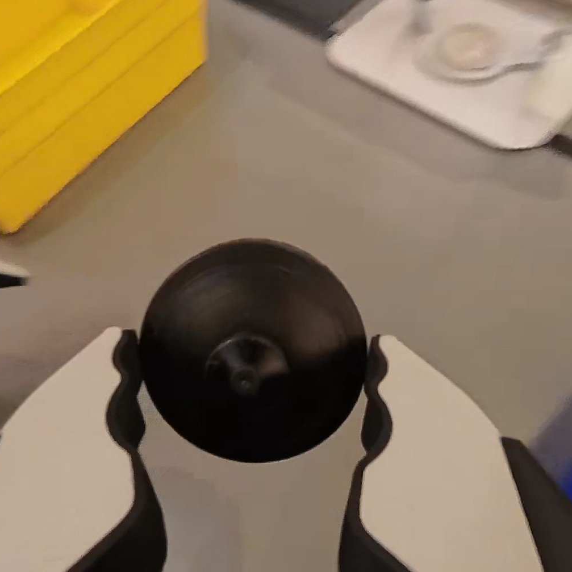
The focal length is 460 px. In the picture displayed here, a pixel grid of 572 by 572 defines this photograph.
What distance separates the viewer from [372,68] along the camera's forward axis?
495 millimetres

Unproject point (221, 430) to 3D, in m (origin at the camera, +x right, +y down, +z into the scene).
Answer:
(-0.019, 0.042, 0.124)

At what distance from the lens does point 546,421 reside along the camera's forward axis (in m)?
0.302

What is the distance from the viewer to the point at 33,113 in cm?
36.1

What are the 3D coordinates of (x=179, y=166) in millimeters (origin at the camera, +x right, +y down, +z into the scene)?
(-99, -100, 436)

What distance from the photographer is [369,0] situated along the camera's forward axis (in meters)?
0.563

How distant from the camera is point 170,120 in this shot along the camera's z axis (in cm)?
47.0

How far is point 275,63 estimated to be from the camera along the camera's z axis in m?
0.511

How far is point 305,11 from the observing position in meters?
0.558

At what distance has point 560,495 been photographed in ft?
0.246

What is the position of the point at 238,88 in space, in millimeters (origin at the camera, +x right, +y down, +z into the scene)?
(-50, -183, 492)

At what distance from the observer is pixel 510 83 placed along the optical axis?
0.480 meters
